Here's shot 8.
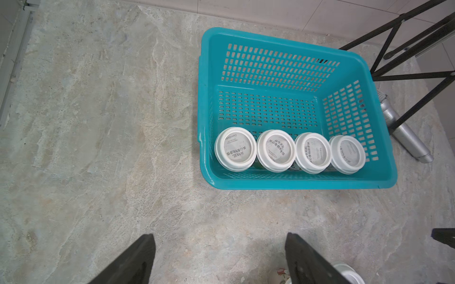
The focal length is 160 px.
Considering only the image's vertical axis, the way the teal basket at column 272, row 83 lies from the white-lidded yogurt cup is up.
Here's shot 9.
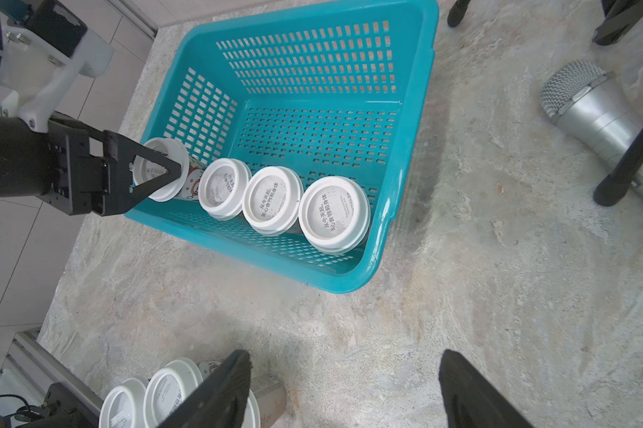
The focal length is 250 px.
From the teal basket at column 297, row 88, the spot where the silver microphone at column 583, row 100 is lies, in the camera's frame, 277 millimetres to the right, 84 millimetres down and 153 millimetres back.
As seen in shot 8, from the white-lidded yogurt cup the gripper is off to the left.
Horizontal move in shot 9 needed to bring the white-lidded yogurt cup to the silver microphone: right.
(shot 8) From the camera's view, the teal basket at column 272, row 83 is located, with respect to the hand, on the right.
